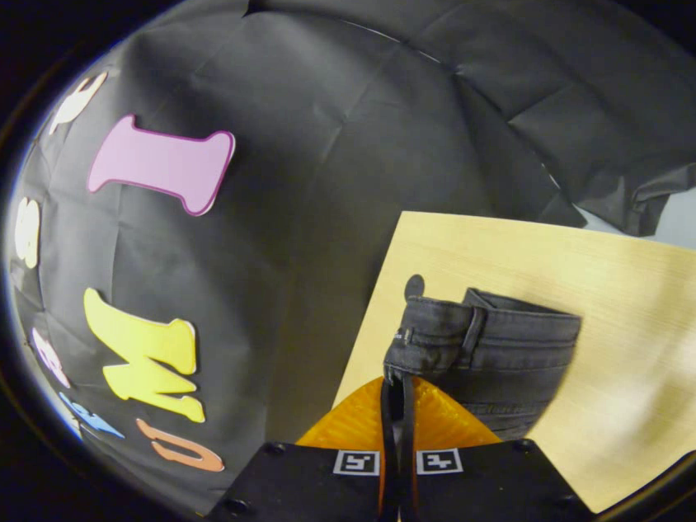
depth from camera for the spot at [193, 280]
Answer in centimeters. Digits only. 41.1
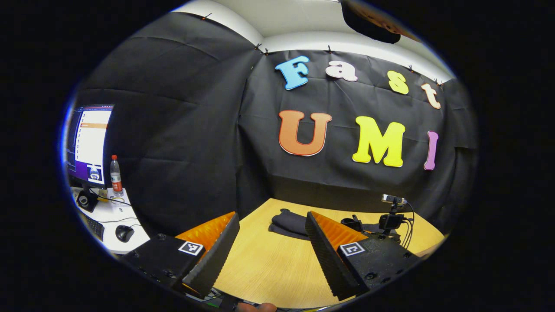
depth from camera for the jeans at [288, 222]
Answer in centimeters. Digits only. 52.4
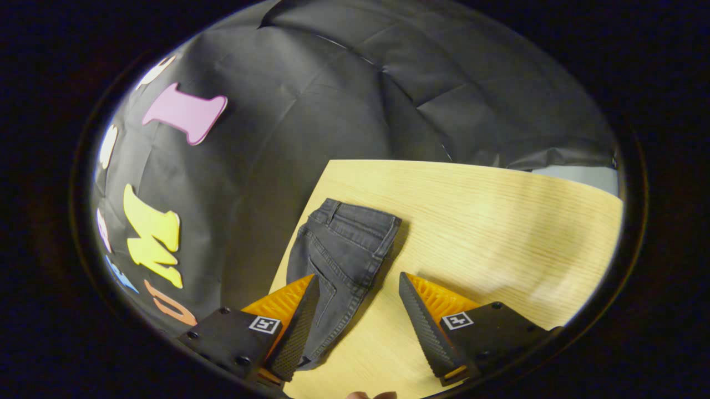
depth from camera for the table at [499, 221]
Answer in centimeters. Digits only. 11.4
